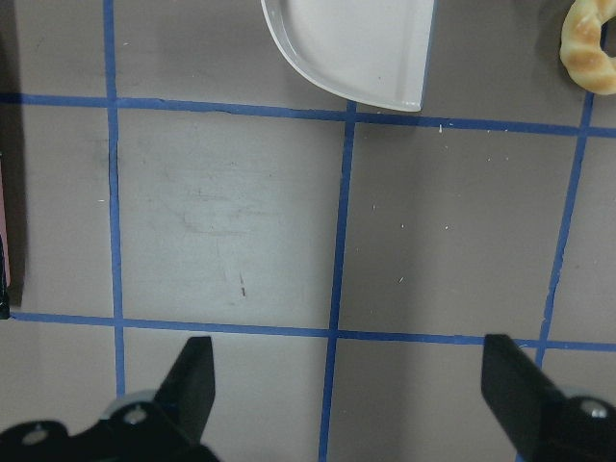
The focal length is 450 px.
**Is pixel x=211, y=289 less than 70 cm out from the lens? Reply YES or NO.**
YES

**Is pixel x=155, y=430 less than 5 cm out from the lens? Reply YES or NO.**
NO

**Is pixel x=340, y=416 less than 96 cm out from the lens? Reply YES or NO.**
YES

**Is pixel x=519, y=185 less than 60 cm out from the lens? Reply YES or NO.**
YES

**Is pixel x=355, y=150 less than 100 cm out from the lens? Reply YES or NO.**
YES

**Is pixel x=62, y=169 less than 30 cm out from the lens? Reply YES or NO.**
NO

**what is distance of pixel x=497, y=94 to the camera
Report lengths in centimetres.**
44.9 cm

